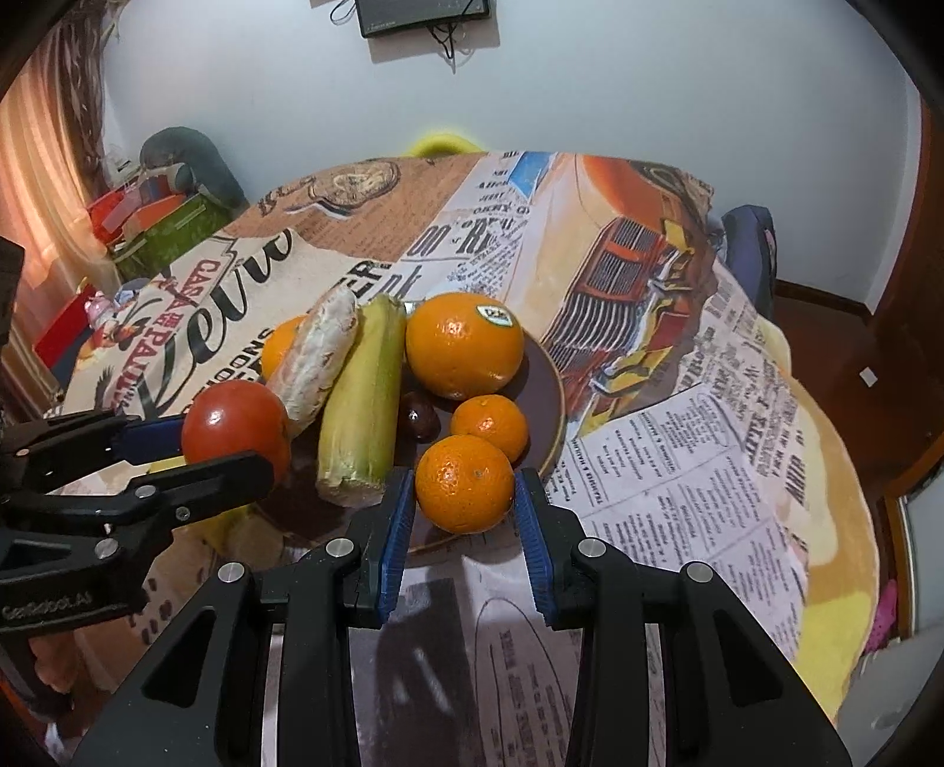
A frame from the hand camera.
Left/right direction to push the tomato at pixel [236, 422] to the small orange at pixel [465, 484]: right.
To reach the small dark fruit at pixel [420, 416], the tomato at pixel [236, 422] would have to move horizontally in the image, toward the right.
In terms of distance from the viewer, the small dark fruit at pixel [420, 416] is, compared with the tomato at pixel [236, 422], farther.
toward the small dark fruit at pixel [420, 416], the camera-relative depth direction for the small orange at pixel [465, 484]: farther
